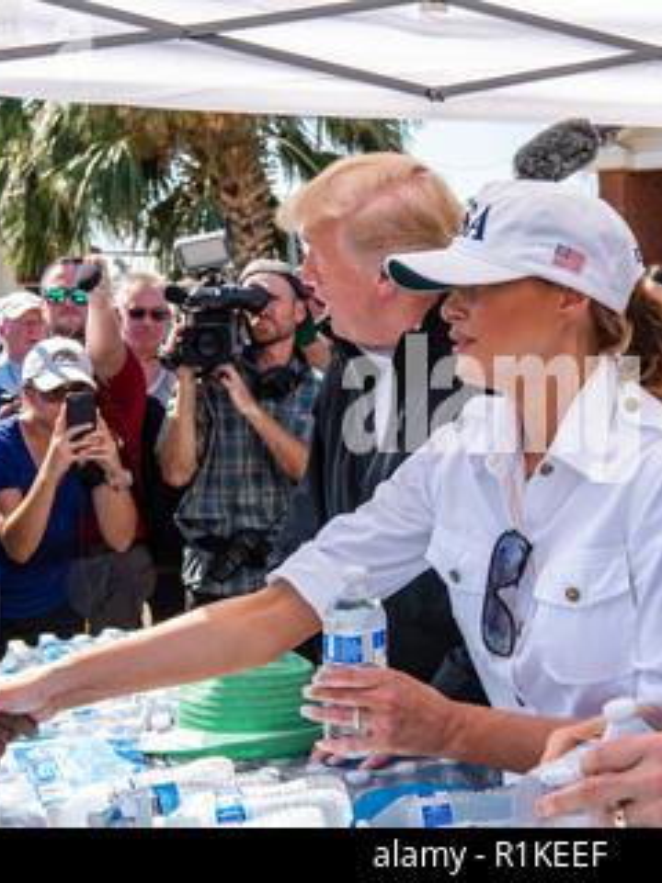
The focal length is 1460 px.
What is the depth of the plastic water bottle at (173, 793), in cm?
207.6
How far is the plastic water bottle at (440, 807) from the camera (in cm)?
182.8
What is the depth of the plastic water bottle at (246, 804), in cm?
198.0
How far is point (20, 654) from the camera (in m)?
3.109
